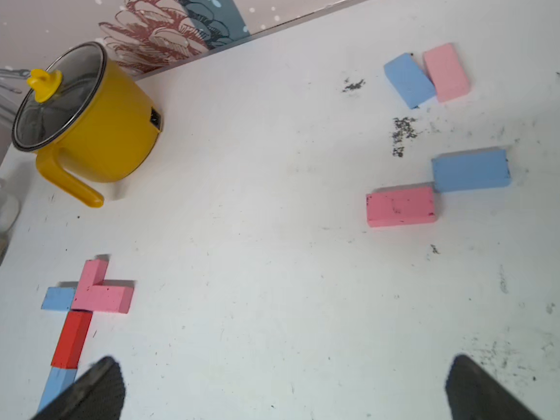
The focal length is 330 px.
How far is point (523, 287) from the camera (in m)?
0.26
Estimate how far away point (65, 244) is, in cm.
51.1
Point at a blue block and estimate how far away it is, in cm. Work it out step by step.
Pixel: (470, 169)
Edges: (468, 150), (473, 190)
Apparent span = √((473 − 468)² + (190 − 150)²) = 40 px
True span ≈ 3.5 cm
Depth = focal length × true span / apparent span = 330 × 3.5 / 40 = 28.9 cm
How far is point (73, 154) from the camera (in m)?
0.43
